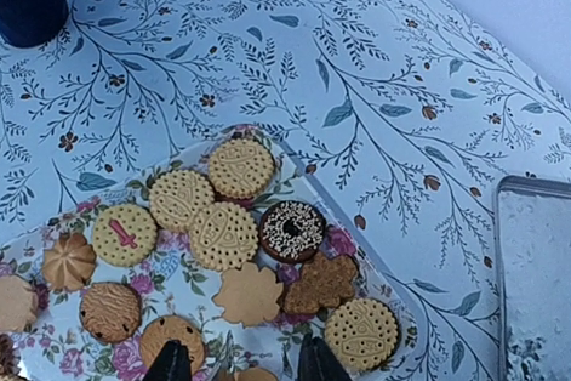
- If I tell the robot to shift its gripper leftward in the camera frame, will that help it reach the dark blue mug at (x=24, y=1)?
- Yes
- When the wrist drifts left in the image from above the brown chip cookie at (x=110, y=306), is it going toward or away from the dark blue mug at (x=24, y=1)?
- Toward
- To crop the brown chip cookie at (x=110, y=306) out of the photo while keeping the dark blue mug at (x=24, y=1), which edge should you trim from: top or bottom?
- Bottom
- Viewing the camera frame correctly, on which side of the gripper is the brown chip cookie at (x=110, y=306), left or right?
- Left
